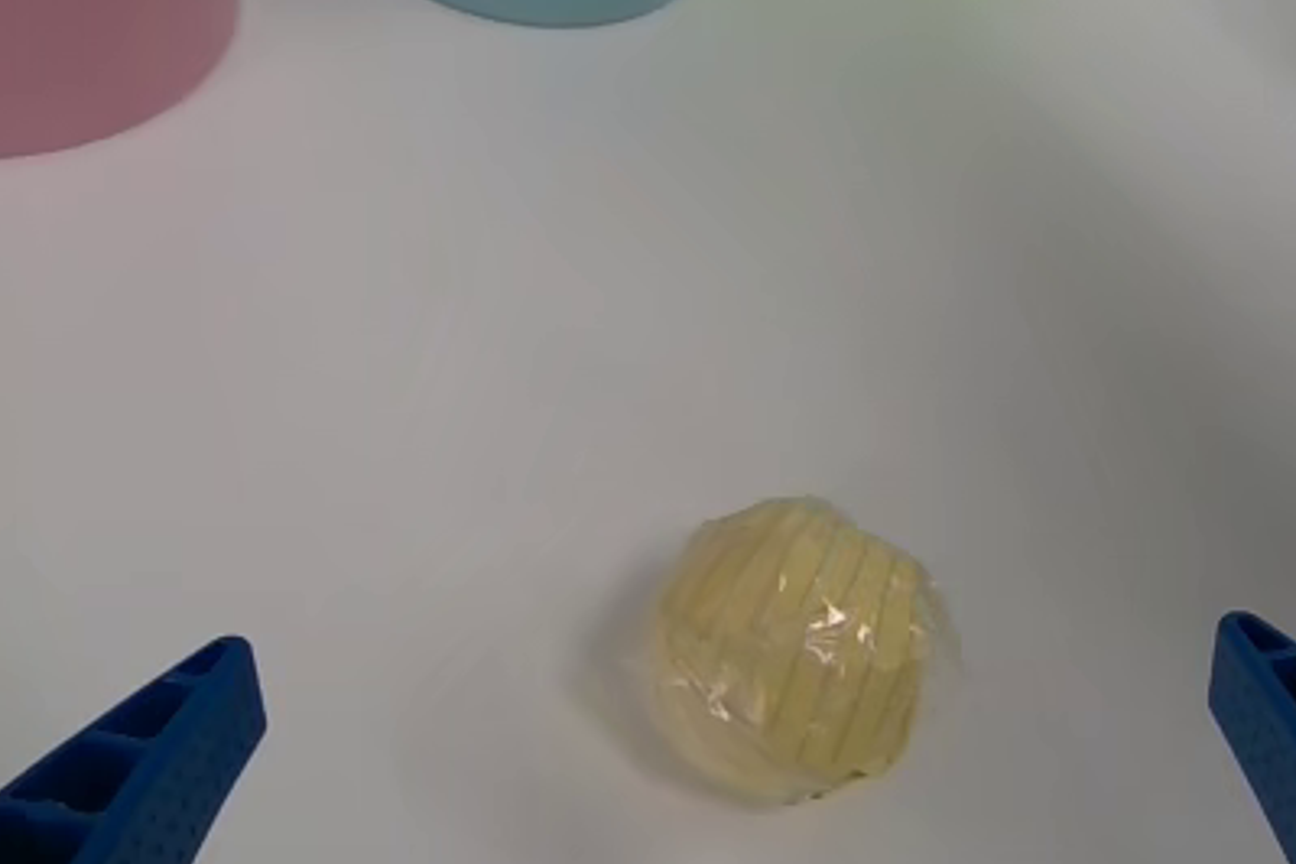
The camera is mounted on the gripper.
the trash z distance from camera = 27.7 cm
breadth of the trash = 6.5 cm
